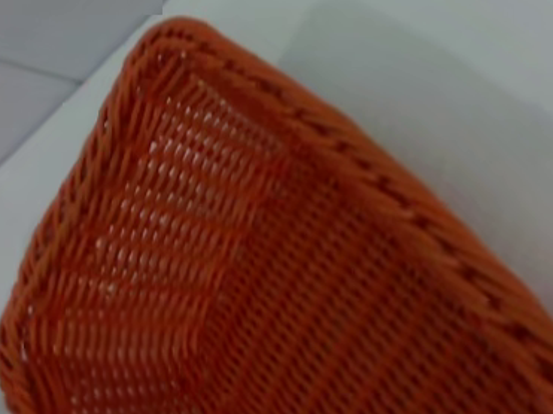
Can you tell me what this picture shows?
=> It is a slightly blurry close-up of a reddish-orange woven basket, with no contents visible, on a pale surface.
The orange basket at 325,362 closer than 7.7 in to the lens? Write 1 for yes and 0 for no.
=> 0
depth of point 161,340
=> 19.7 in.
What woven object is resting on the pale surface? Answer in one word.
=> Basket
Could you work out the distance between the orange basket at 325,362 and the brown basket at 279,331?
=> 1.4 in.
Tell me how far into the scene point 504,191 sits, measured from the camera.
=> 14.9 in.
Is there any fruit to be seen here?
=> No, there isn't any.
